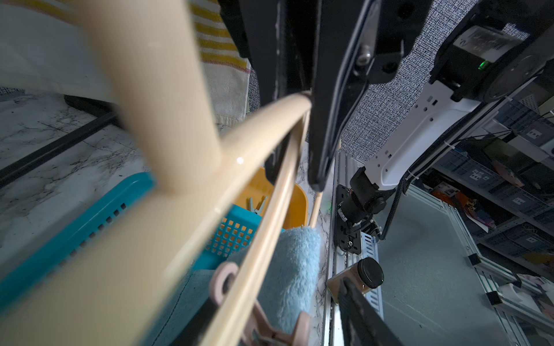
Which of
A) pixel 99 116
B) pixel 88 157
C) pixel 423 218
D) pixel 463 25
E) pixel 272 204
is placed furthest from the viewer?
pixel 423 218

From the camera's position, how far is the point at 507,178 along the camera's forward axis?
1.691 m

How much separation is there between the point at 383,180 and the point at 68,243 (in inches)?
18.07

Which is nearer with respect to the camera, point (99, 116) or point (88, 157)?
point (88, 157)

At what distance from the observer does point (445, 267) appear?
0.560 m

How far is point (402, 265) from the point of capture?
0.496 m

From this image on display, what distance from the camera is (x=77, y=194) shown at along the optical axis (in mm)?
305

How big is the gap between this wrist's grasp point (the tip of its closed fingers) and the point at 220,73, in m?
0.295

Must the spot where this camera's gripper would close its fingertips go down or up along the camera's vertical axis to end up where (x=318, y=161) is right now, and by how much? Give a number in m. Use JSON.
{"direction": "up", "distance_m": 0.056}

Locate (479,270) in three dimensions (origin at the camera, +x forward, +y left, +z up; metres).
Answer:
(0.611, -0.622, -0.279)

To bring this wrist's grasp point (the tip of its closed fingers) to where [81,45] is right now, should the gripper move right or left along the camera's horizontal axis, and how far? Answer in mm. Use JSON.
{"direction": "left", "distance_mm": 250}

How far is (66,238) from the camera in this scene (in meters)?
0.188

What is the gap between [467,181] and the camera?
1.765 metres

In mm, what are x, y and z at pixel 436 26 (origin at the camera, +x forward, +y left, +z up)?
(496, -394, 362)

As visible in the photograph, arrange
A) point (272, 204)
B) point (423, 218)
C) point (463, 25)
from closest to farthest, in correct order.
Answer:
point (272, 204), point (463, 25), point (423, 218)

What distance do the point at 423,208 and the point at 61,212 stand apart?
0.955 m

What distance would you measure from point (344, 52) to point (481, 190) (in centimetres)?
249.5

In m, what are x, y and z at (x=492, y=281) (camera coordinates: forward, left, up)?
(0.606, -0.657, -0.309)

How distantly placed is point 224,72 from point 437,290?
0.665 metres

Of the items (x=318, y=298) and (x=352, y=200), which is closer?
(x=318, y=298)

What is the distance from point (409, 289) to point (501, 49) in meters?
0.453

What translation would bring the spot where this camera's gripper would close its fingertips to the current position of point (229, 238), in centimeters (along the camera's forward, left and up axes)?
(21.0, 8.5, -4.1)

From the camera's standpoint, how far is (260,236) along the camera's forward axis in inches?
2.37

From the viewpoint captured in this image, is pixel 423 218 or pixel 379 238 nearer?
pixel 379 238

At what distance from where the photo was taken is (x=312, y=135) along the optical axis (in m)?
0.073

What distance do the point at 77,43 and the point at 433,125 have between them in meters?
0.497

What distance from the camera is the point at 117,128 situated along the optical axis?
40.9 cm
